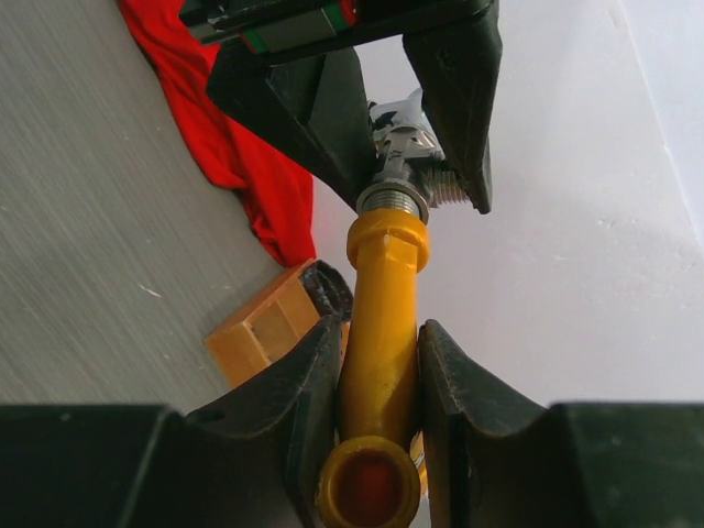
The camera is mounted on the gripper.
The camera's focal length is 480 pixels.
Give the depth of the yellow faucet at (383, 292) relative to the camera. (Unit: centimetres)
13.4 cm
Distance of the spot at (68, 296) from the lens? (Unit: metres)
0.356 m
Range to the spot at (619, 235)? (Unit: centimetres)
69.6 cm
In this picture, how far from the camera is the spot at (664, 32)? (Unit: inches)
24.1 in
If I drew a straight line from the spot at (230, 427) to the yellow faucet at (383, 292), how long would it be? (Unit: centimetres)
7.2 cm
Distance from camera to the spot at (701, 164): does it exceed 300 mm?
yes
